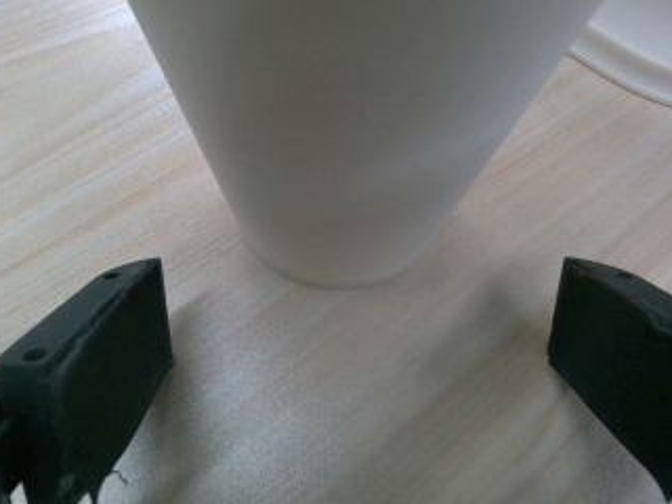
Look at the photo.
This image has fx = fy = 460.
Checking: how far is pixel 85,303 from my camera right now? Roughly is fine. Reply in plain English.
The z-distance from the camera to pixel 85,303 is 7 cm.
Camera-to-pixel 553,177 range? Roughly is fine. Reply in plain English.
The range from the camera to pixel 553,177 is 13 cm.
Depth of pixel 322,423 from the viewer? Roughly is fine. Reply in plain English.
From the look of it, pixel 322,423 is 10 cm from the camera.
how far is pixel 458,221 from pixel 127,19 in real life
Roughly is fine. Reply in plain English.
distance from pixel 127,19 to pixel 458,221 is roughly 13 cm
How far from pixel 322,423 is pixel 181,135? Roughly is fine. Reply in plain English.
Going straight from pixel 181,135 to pixel 322,423 covers 9 cm.
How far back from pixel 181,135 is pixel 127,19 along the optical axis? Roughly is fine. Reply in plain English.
Compared with pixel 181,135, pixel 127,19 is farther from the lens by 2 cm.
